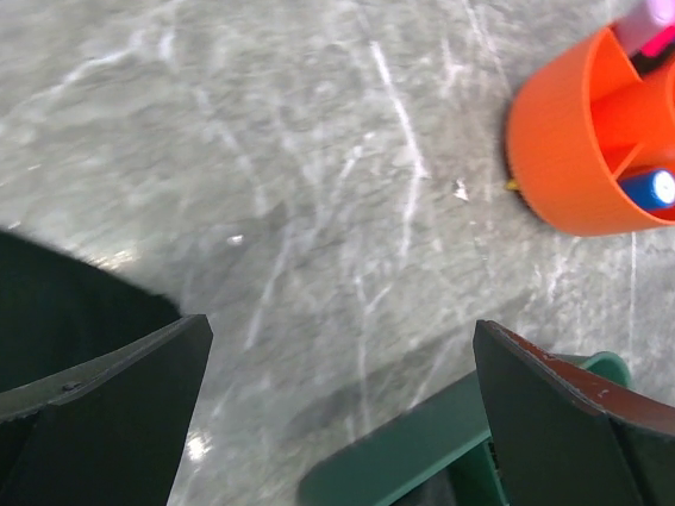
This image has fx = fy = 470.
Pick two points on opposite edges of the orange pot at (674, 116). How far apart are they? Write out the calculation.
Actual size ≈ 12.8 cm
Edges: (617, 43), (617, 232)
Size in the image = 232 − 43 = 189 px
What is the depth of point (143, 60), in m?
0.265
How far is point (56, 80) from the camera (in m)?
0.247
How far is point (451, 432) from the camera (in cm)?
27.7
